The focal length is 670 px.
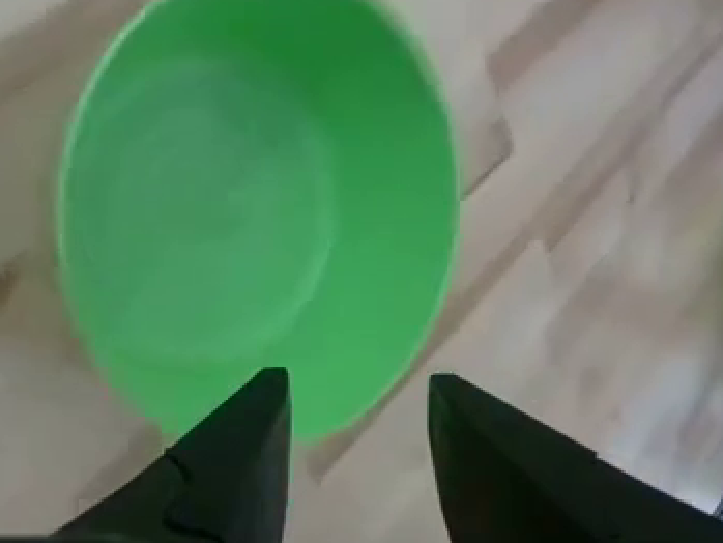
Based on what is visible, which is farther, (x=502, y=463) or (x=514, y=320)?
(x=514, y=320)

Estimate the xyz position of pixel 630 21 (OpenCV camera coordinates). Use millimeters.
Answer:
(141, -132, 369)

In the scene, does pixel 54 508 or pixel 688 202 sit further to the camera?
pixel 688 202

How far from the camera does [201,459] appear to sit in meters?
0.073

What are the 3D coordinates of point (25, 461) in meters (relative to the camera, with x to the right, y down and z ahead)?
(-0.093, 0.052, 0.176)

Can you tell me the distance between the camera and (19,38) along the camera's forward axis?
16.4cm

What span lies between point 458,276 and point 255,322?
10.6 centimetres

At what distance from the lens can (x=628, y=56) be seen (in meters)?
0.371

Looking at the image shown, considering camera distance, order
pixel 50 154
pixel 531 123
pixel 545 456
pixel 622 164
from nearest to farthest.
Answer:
pixel 545 456
pixel 50 154
pixel 531 123
pixel 622 164

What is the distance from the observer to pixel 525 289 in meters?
0.330

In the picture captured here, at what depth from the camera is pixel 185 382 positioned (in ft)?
0.645

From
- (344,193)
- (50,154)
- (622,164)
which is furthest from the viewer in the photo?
(622,164)

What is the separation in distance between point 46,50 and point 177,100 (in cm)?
3.8

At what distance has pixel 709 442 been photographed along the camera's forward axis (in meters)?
0.520

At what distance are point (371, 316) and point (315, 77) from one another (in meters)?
0.077

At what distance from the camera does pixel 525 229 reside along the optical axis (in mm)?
324

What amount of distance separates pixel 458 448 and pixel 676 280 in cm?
39.7

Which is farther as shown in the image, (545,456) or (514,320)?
(514,320)

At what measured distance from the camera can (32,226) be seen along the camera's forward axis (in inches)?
6.72

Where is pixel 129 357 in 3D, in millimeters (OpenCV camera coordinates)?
(-68, 25, 190)

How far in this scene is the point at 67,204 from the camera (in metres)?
0.174

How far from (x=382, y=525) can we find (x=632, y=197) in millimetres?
234

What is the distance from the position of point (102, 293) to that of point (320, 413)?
0.233 ft
